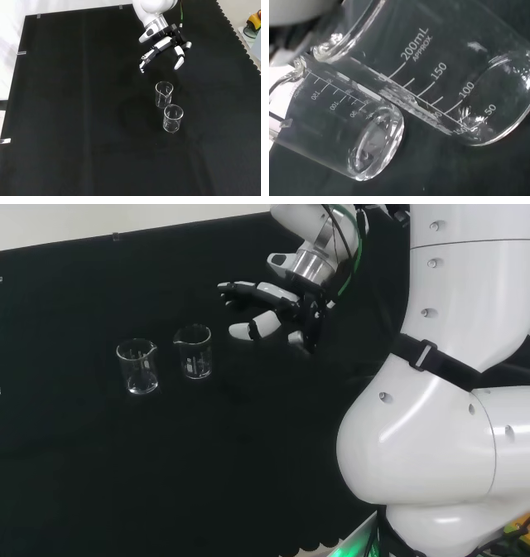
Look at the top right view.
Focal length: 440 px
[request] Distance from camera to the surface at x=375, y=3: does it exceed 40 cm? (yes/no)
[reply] No
